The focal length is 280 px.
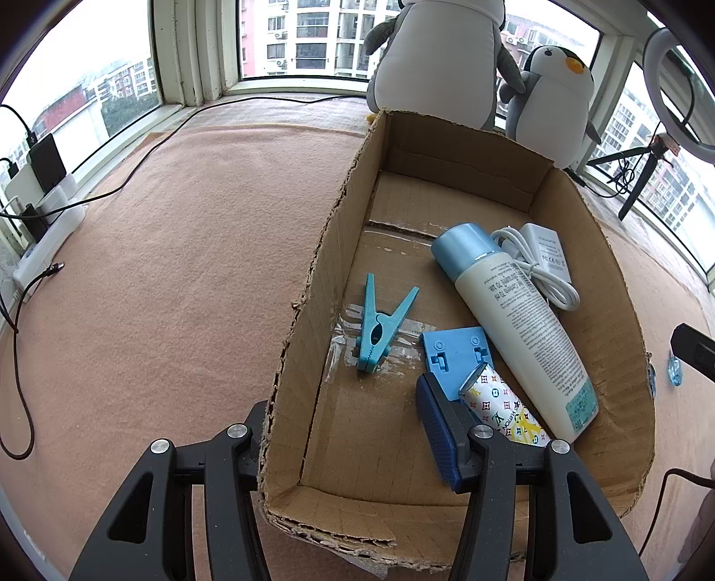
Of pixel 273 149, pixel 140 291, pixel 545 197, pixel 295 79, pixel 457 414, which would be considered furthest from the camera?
pixel 295 79

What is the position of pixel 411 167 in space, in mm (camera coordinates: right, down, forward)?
(47, -121, 220)

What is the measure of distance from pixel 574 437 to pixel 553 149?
389 millimetres

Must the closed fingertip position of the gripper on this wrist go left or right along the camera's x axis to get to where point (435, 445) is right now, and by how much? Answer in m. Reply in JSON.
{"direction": "right", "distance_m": 0.029}

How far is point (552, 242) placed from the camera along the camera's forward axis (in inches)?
6.41

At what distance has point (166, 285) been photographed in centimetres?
15.1

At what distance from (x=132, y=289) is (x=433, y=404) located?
0.660ft

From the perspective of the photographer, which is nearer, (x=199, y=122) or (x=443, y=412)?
(x=443, y=412)

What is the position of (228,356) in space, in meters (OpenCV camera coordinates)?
(-0.069, 0.028, 0.132)

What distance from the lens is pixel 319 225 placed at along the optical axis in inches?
7.39

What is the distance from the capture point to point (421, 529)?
7.5 centimetres

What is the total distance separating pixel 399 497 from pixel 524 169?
0.26 m

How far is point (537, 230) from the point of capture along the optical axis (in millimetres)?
166

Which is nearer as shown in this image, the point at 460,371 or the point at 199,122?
the point at 460,371

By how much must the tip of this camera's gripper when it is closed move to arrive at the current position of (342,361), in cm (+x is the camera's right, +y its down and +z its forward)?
(-0.7, -0.7, 0.0)

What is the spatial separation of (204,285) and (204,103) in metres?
0.47

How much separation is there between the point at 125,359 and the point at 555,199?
34.6 cm

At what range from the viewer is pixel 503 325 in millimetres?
127

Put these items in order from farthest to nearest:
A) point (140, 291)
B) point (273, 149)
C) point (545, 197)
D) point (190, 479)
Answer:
1. point (273, 149)
2. point (545, 197)
3. point (140, 291)
4. point (190, 479)

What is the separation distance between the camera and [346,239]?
0.433 feet

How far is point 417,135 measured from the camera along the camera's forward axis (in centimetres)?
19.5

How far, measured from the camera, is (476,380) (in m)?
0.11

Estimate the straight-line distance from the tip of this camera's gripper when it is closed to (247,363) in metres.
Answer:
0.06

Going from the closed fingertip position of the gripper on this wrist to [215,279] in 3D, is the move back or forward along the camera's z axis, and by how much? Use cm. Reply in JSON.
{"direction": "forward", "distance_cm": 2.6}

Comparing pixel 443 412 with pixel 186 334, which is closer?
pixel 443 412

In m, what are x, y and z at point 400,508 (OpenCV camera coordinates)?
(0.018, 0.089, 0.095)

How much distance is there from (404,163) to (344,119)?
166 mm
